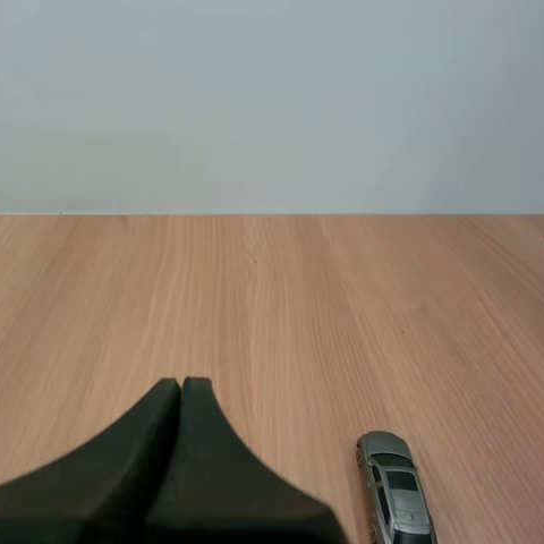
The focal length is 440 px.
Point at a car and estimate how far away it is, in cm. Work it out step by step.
Location: (400, 520)
Opposite edges: (366, 494), (421, 484)
Span in the image = √((421 - 366)² + (494 - 484)²) = 56 px
Actual span ≈ 2.6 cm
Distance from the camera = focal length · actual span / span in the image = 440 · 2.6 / 56 = 20.4 cm
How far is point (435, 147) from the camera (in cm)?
44.9
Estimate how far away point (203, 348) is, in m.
0.32
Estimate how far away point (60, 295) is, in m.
0.37
